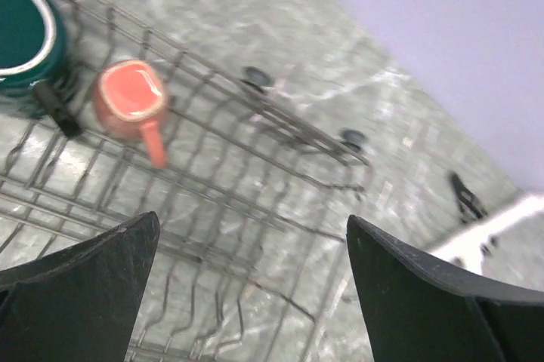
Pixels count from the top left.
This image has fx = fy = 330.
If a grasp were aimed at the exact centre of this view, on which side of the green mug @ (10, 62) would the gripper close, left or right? right
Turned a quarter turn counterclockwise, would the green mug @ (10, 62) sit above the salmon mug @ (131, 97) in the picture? no
